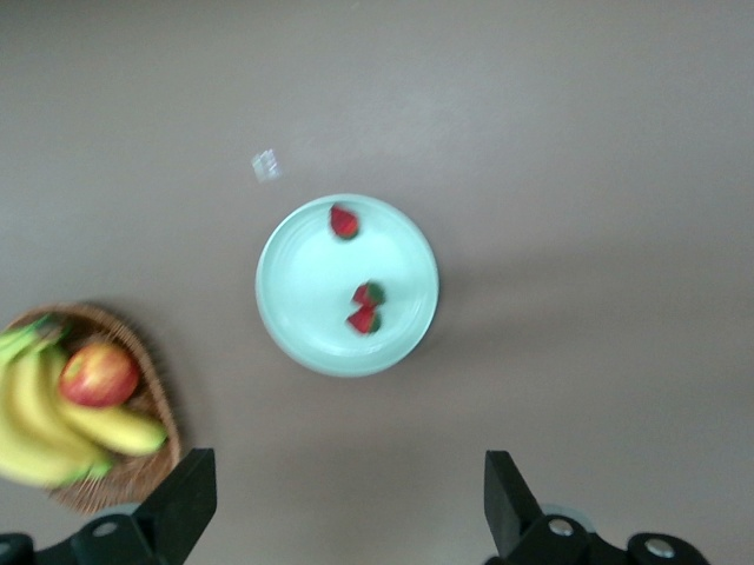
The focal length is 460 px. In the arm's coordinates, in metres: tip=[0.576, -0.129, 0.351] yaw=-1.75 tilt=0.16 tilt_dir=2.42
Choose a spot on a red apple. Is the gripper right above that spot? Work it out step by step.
Red apple: at (100, 376)
Where the gripper would land: (397, 273)
Error right in the picture ≈ -0.323 m
Error up in the picture ≈ -0.102 m
Picture right, in the arm's axes = (cos(yaw), sin(yaw)) = (cos(-1.75), sin(-1.75)) = (-0.178, -0.984)
Picture up, in the arm's axes = (-sin(yaw), cos(yaw)) = (0.984, -0.178)
Move = error right × picture right + error up × picture up = -0.323 × (-0.178, -0.984) + (-0.102) × (0.984, -0.178) = (-0.043, 0.336) m
New position = tip + move = (0.576, -0.129) + (-0.043, 0.336) = (0.533, 0.207) m
Distance to move = √((-0.043)² + 0.336²) = 0.339 m
Lined up (within 0.02 m)? 0.339 ≥ 0.02, so no
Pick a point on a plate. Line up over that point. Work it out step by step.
Plate: at (310, 271)
Where the gripper would land: (397, 273)
Error right in the picture ≈ -0.098 m
Error up in the picture ≈ 0.002 m
Picture right, in the arm's axes = (cos(yaw), sin(yaw)) = (cos(-1.75), sin(-1.75)) = (-0.178, -0.984)
Picture up, in the arm's axes = (-sin(yaw), cos(yaw)) = (0.984, -0.178)
Move = error right × picture right + error up × picture up = -0.098 × (-0.178, -0.984) + 0.002 × (0.984, -0.178) = (0.019, 0.096) m
New position = tip + move = (0.576, -0.129) + (0.019, 0.096) = (0.595, -0.033) m
Distance to move = √(0.019² + 0.096²) = 0.098 m
Already lined up (within 0.02 m)? 0.098 ≥ 0.02, so no
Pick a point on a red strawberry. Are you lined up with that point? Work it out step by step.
Red strawberry: at (344, 223)
Where the gripper would land: (397, 273)
Error right in the picture ≈ -0.055 m
Error up in the picture ≈ 0.056 m
Picture right, in the arm's axes = (cos(yaw), sin(yaw)) = (cos(-1.75), sin(-1.75)) = (-0.178, -0.984)
Picture up, in the arm's axes = (-sin(yaw), cos(yaw)) = (0.984, -0.178)
Move = error right × picture right + error up × picture up = -0.055 × (-0.178, -0.984) + 0.056 × (0.984, -0.178) = (0.065, 0.044) m
New position = tip + move = (0.576, -0.129) + (0.065, 0.044) = (0.641, -0.085) m
Distance to move = √(0.065² + 0.044²) = 0.078 m
Lined up (within 0.02 m)? 0.078 ≥ 0.02, so no
